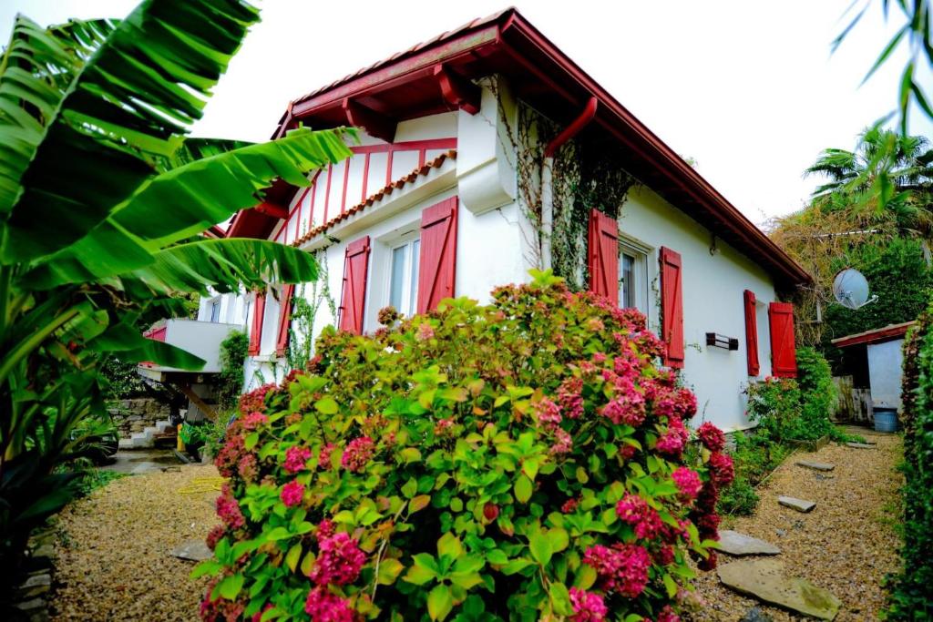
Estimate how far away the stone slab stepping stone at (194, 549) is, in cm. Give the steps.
Edge pixels: (172, 552), (211, 552)
Physical span ≈ 34.2 cm
Span in pixels = 211 - 172 = 39 px
Focal length ≈ 440 px
Depth = focal length * physical span / span in pixels = 440 * 34.2 / 39 = 385.8 cm
